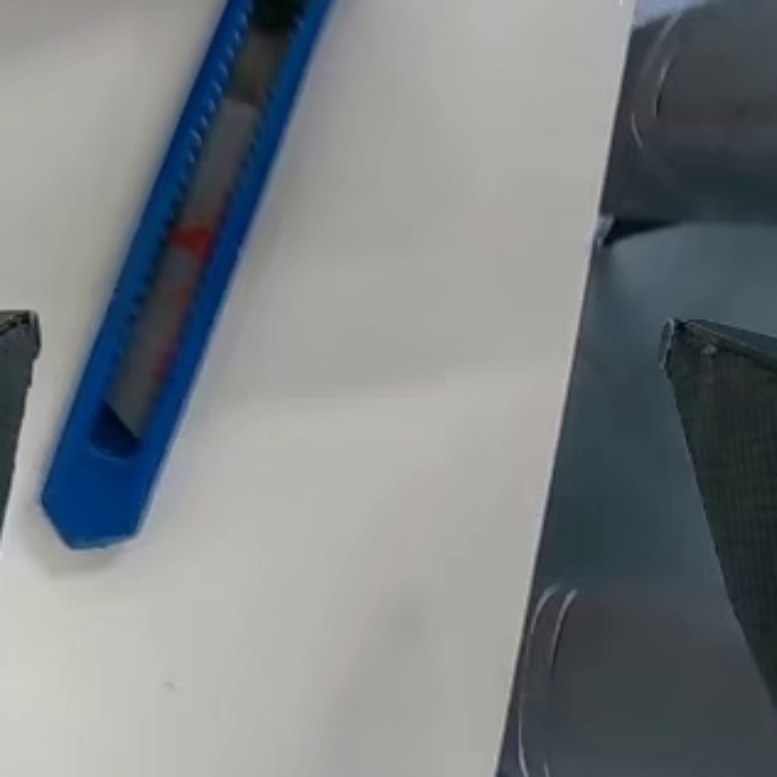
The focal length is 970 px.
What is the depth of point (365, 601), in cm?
14.2
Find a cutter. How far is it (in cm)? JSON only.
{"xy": [227, 168], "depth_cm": 14.7}
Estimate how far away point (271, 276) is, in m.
0.156
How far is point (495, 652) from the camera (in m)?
0.143
